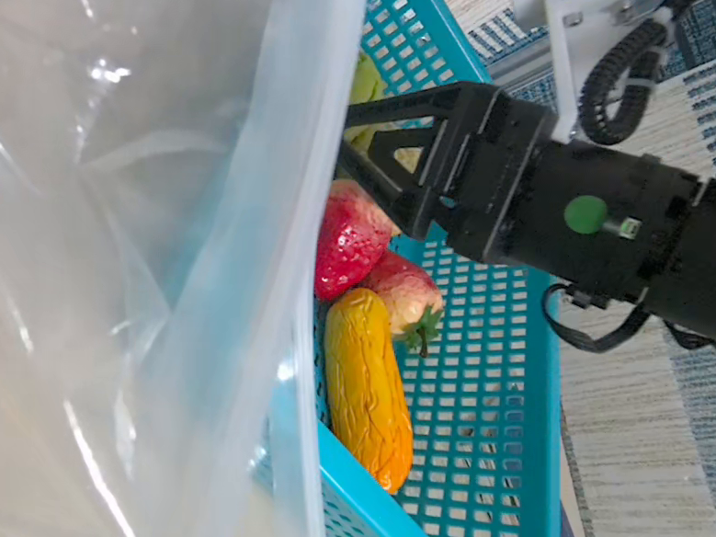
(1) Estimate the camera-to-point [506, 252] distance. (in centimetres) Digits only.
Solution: 31.6
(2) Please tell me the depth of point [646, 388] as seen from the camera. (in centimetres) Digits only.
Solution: 77.5
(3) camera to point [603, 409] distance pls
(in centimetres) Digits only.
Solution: 79.4
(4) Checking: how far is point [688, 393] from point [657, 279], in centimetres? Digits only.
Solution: 52.0
